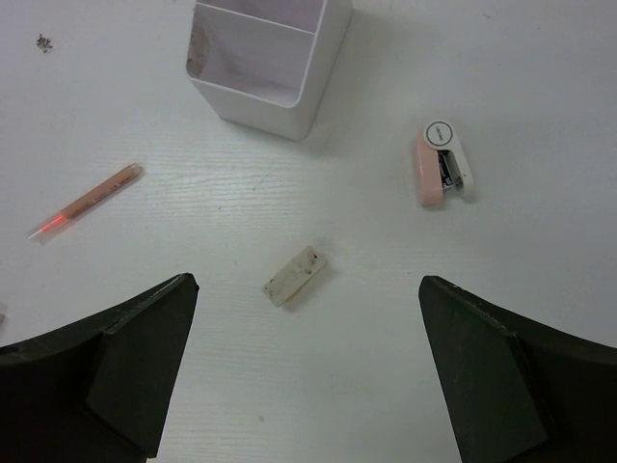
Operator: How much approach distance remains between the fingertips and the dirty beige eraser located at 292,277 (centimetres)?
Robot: about 8.8 cm
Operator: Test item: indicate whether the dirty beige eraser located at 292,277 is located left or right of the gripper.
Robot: left
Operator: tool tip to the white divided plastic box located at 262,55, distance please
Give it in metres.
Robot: about 0.228 m
